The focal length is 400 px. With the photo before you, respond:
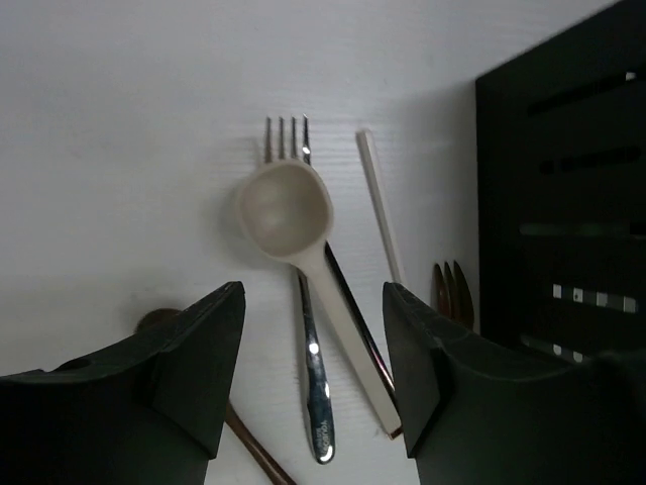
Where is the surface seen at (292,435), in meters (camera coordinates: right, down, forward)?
(-0.019, 0.106, 0.223)

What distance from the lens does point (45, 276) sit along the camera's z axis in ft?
0.601

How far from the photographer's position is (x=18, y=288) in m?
0.180

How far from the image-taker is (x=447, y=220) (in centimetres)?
24.3

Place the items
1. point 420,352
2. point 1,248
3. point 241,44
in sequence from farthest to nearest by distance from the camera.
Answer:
point 241,44 > point 1,248 > point 420,352

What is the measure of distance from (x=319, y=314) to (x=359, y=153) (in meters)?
0.094

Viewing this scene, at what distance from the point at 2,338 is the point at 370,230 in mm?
189

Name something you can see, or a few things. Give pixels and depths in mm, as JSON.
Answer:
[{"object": "pale spoon", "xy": [288, 207], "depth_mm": 209}, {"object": "pale chopstick", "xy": [379, 202], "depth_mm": 228}, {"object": "silver fork", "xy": [315, 404], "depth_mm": 223}, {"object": "dark chopstick", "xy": [350, 303], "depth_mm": 227}]

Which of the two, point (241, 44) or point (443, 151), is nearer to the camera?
point (241, 44)

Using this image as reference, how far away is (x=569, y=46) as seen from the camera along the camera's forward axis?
179 millimetres

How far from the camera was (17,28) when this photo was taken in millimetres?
174

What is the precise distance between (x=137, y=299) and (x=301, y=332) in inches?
3.40

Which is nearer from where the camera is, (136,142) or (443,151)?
(136,142)

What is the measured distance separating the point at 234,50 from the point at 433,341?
0.181m

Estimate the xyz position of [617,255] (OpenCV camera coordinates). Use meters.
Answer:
(0.123, 0.003, 0.165)

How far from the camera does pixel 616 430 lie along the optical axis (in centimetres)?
3.5

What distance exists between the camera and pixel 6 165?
0.176 meters

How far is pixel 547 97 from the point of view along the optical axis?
192 millimetres
